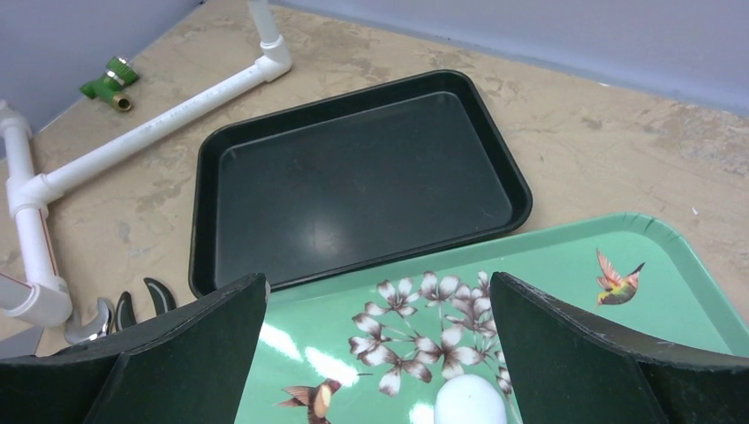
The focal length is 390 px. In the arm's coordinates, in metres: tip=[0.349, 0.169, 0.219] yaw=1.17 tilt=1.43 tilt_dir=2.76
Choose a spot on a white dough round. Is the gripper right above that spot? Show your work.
White dough round: at (469, 402)
Going straight down, the gripper lands at: (418, 388)
Offset right in the picture ≈ 0.038 m
Offset up in the picture ≈ -0.015 m
Picture right, in the arm's axes = (cos(yaw), sin(yaw)) = (cos(1.17), sin(1.17)) = (0.390, 0.921)
Picture up, in the arm's axes = (-sin(yaw), cos(yaw)) = (-0.921, 0.390)
Move = offset right × picture right + offset up × picture up = 0.038 × (0.390, 0.921) + (-0.015) × (-0.921, 0.390) = (0.029, 0.029) m
New position = tip + move = (0.349, 0.169) + (0.029, 0.029) = (0.378, 0.198) m
Length of the move = √(0.029² + 0.029²) = 0.041 m
Lined up (within 0.02 m)? 0.041 ≥ 0.02, so no
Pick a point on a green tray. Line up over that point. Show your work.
Green tray: at (679, 309)
Going straight down, the gripper lands at: (418, 388)
Offset right in the picture ≈ 0.216 m
Offset up in the picture ≈ 0.050 m
Picture right, in the arm's axes = (cos(yaw), sin(yaw)) = (cos(1.17), sin(1.17)) = (0.390, 0.921)
Picture up, in the arm's axes = (-sin(yaw), cos(yaw)) = (-0.921, 0.390)
Move = offset right × picture right + offset up × picture up = 0.216 × (0.390, 0.921) + 0.050 × (-0.921, 0.390) = (0.038, 0.218) m
New position = tip + move = (0.349, 0.169) + (0.038, 0.218) = (0.387, 0.387) m
Length of the move = √(0.038² + 0.218²) = 0.221 m
Lined up to begin with (within 0.02 m)? 0.221 ≥ 0.02, so no
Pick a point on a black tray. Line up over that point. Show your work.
Black tray: at (367, 178)
Going straight down, the gripper lands at: (418, 388)
Offset right in the picture ≈ -0.043 m
Offset up in the picture ≈ 0.220 m
Picture right, in the arm's axes = (cos(yaw), sin(yaw)) = (cos(1.17), sin(1.17)) = (0.390, 0.921)
Picture up, in the arm's axes = (-sin(yaw), cos(yaw)) = (-0.921, 0.390)
Move = offset right × picture right + offset up × picture up = -0.043 × (0.390, 0.921) + 0.220 × (-0.921, 0.390) = (-0.219, 0.046) m
New position = tip + move = (0.349, 0.169) + (-0.219, 0.046) = (0.130, 0.215) m
Length of the move = √((-0.219)² + 0.046²) = 0.224 m
Lined up to begin with (within 0.02 m)? 0.224 ≥ 0.02, so no
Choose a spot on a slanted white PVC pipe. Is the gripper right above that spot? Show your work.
Slanted white PVC pipe: at (45, 308)
Going straight down, the gripper lands at: (418, 388)
Offset right in the picture ≈ -0.356 m
Offset up in the picture ≈ 0.077 m
Picture right, in the arm's axes = (cos(yaw), sin(yaw)) = (cos(1.17), sin(1.17)) = (0.390, 0.921)
Picture up, in the arm's axes = (-sin(yaw), cos(yaw)) = (-0.921, 0.390)
Move = offset right × picture right + offset up × picture up = -0.356 × (0.390, 0.921) + 0.077 × (-0.921, 0.390) = (-0.210, -0.298) m
New position = tip + move = (0.349, 0.169) + (-0.210, -0.298) = (0.139, -0.129) m
Length of the move = √((-0.210)² + (-0.298)²) = 0.365 m
Lined up (within 0.02 m)? 0.365 ≥ 0.02, so no
